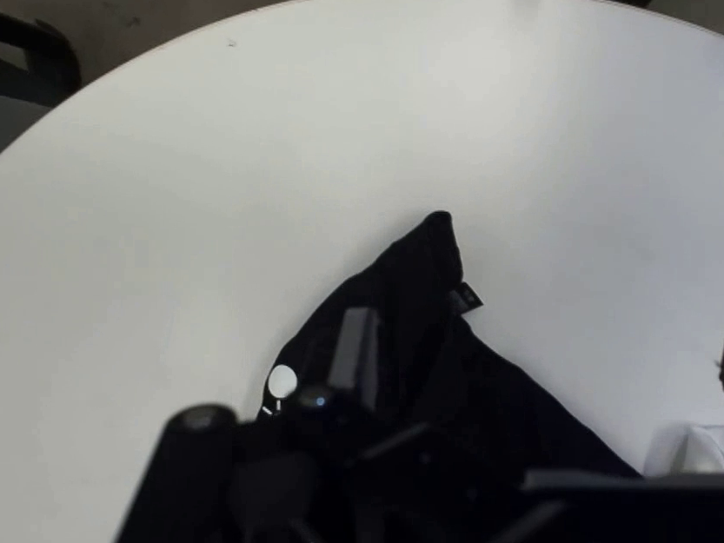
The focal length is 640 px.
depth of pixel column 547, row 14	14 in
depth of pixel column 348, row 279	16 in
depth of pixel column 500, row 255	15 in
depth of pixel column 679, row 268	14 in
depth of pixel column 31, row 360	19 in
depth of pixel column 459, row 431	16 in
